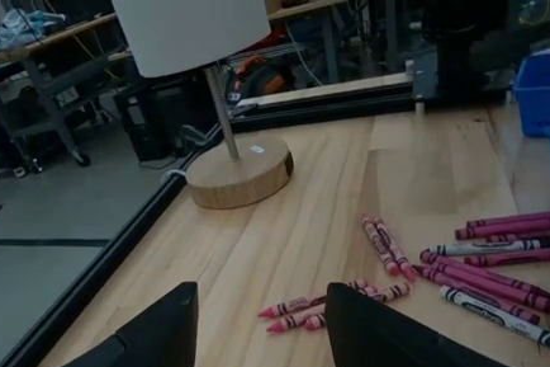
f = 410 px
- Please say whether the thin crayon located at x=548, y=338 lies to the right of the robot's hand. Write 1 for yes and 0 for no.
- 1
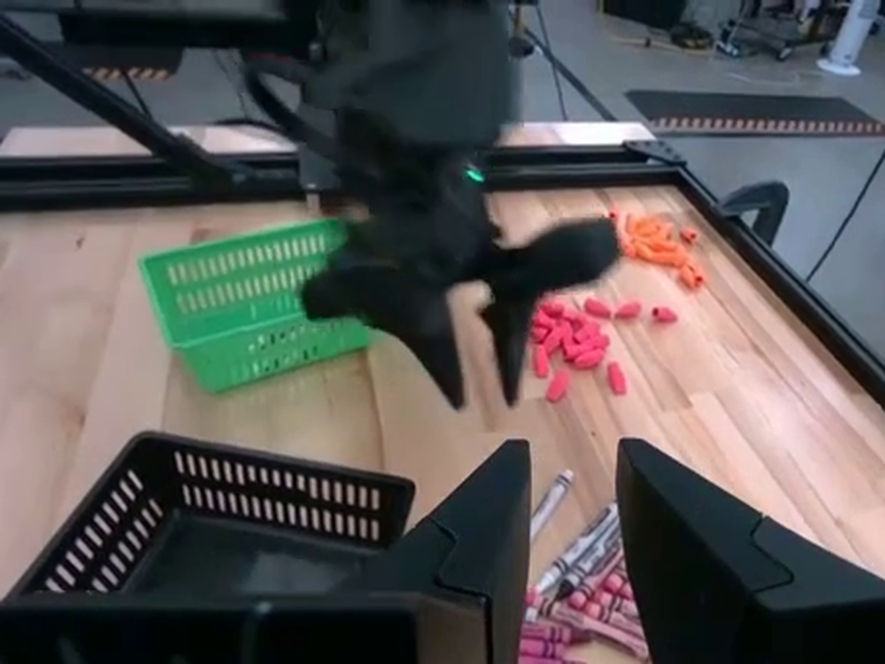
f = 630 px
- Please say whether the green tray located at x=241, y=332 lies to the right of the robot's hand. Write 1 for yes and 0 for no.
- 0
